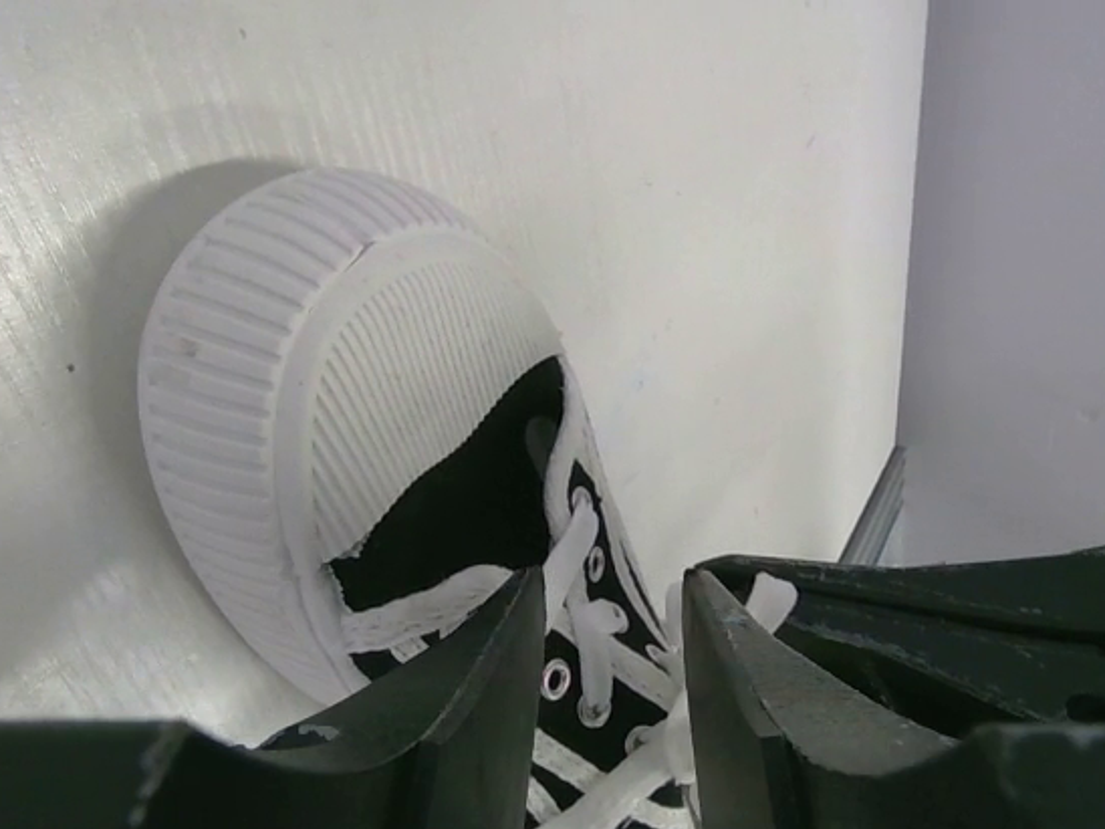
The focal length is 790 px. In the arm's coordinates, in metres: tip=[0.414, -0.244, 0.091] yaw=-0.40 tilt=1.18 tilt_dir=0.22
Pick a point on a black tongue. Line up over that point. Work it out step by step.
Black tongue: at (474, 513)
Going straight down, the gripper lands at: (500, 563)
Offset right in the image ≈ -0.004 m
Offset up in the image ≈ 0.012 m
Image right, in the arm's axes = (cos(yaw), sin(yaw)) = (cos(-0.40), sin(-0.40)) = (0.921, -0.389)
Image up, in the arm's axes = (-sin(yaw), cos(yaw)) = (0.389, 0.921)
Move = offset right * image right + offset up * image up = -0.004 * (0.921, -0.389) + 0.012 * (0.389, 0.921) = (0.001, 0.013) m
Goal = tip + move = (0.414, -0.244) + (0.001, 0.013) = (0.415, -0.231) m
Length of the move = sqrt(0.001^2 + 0.013^2) = 0.013 m
Lined up before the move (within 0.02 m)? 0.013 < 0.02, so yes
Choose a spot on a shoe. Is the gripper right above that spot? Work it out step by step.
Shoe: at (370, 448)
Going straight down, the gripper lands at: (500, 563)
Offset right in the image ≈ -0.028 m
Offset up in the image ≈ 0.030 m
Image right, in the arm's axes = (cos(yaw), sin(yaw)) = (cos(-0.40), sin(-0.40)) = (0.921, -0.389)
Image up, in the arm's axes = (-sin(yaw), cos(yaw)) = (0.389, 0.921)
Move = offset right * image right + offset up * image up = -0.028 * (0.921, -0.389) + 0.030 * (0.389, 0.921) = (-0.014, 0.039) m
Goal = tip + move = (0.414, -0.244) + (-0.014, 0.039) = (0.400, -0.205) m
Length of the move = sqrt((-0.014)^2 + 0.039^2) = 0.041 m
Lined up (within 0.02 m)? 0.041 >= 0.02, so no
